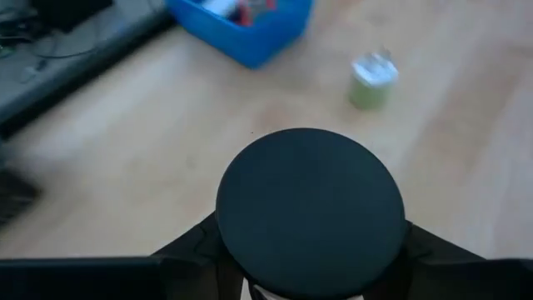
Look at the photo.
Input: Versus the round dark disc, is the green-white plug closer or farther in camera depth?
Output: farther
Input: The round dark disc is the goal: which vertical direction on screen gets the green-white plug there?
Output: down
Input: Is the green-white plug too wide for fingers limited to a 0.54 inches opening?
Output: yes
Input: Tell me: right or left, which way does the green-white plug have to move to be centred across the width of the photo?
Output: left
